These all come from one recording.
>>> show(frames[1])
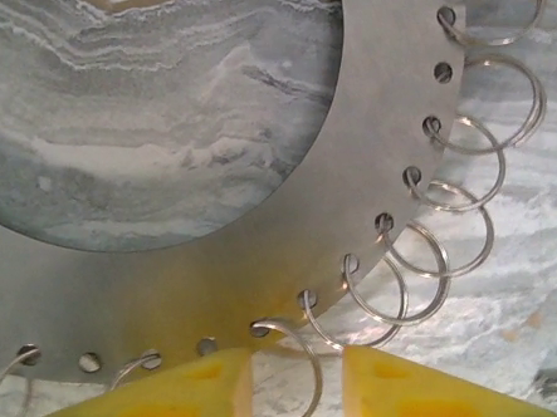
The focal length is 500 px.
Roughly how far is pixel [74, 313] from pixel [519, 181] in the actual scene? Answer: 103 millimetres
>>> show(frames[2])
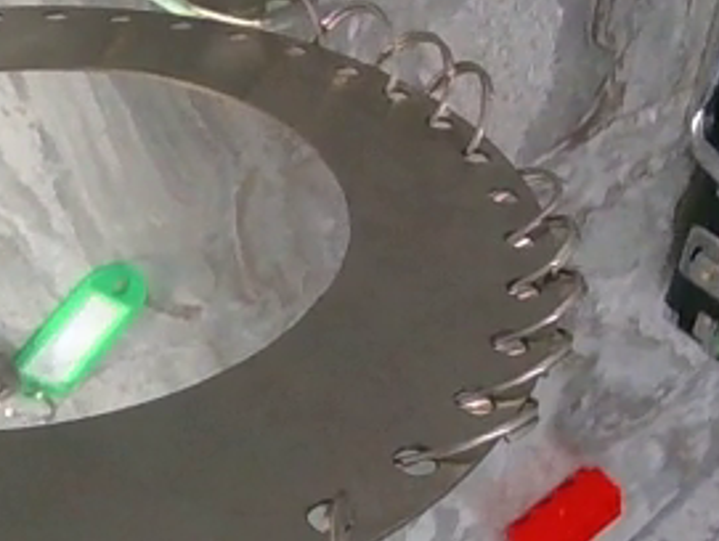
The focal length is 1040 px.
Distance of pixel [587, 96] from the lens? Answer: 376 millimetres
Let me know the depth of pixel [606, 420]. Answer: 555 millimetres
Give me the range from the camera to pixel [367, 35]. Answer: 295 millimetres
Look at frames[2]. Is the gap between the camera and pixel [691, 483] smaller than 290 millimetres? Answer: no
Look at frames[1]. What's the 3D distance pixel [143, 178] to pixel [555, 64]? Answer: 96 millimetres
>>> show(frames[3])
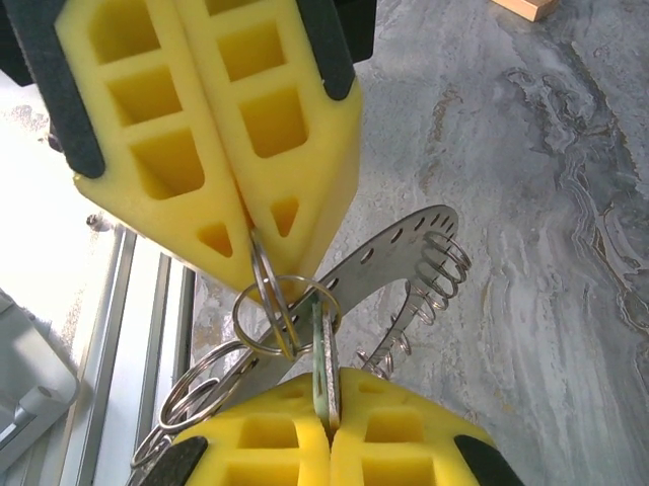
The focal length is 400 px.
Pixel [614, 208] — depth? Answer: 257 millimetres
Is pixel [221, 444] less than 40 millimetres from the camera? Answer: no
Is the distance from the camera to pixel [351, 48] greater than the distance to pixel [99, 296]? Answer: no
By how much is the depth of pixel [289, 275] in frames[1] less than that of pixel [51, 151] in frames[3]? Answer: 253 millimetres
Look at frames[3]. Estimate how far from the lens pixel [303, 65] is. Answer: 66 millimetres
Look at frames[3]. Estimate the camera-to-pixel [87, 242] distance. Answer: 295 millimetres
